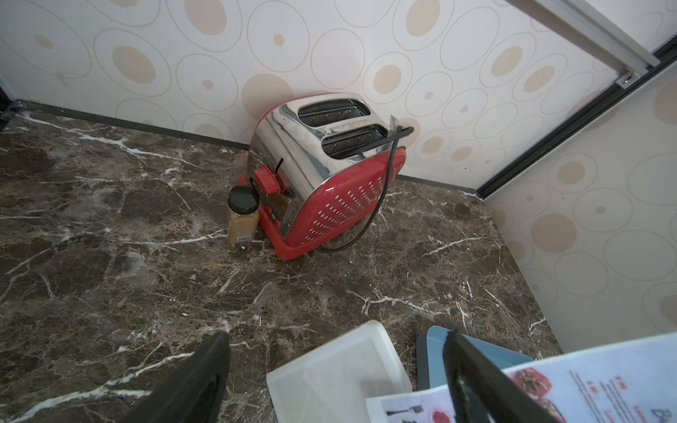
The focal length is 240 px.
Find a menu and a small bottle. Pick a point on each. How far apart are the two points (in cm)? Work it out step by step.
Menu: pixel (610, 384), depth ≈ 13.1 cm
Small bottle: pixel (243, 196), depth ≈ 34.2 cm
Gap in the image plane ≈ 30.6 cm
Depth gap = 34.2 - 13.1 = 21.1 cm
Distance = √(gap in the image plane² + depth gap²) = √(30.6² + 21.1²) = 37.2 cm
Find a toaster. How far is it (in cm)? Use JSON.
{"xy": [321, 144], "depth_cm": 32.9}
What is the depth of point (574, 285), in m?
0.611
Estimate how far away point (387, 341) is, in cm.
20.1
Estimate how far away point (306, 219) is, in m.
0.343
